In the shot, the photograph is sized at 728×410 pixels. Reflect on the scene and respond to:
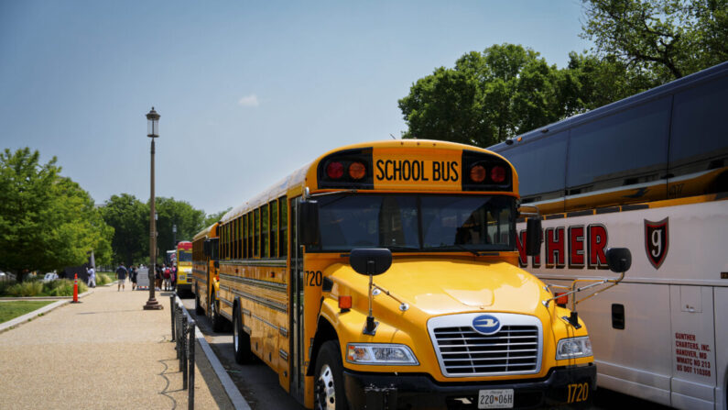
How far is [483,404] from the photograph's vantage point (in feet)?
15.5

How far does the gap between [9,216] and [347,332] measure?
29125 millimetres

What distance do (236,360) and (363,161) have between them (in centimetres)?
619

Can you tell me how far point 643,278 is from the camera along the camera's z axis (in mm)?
6793

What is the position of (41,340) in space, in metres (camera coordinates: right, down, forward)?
(-7.09, 2.98, 14.59)

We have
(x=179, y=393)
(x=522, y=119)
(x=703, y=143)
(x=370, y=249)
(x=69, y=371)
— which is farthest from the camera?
(x=522, y=119)

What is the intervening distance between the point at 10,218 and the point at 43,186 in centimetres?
201

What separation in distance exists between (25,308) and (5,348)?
415 inches

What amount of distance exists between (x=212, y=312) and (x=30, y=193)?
686 inches

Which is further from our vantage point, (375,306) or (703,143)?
(703,143)

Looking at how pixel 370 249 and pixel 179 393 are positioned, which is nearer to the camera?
pixel 370 249

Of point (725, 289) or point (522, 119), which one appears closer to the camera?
point (725, 289)

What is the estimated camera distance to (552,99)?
34812mm

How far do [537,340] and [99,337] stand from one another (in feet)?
41.0

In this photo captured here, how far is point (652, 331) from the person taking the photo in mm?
6691

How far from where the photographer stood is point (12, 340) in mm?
14641

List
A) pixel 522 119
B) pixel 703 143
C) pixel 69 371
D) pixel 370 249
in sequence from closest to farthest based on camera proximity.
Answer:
pixel 370 249 < pixel 703 143 < pixel 69 371 < pixel 522 119

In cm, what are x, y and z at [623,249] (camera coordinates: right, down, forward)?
(216, 37, 553)

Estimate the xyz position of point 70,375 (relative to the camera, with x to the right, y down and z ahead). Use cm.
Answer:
(-447, 260, 1012)

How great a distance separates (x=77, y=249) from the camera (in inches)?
1249

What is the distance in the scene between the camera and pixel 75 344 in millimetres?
13859

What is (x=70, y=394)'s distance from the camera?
8.70 meters

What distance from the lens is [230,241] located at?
1347 cm
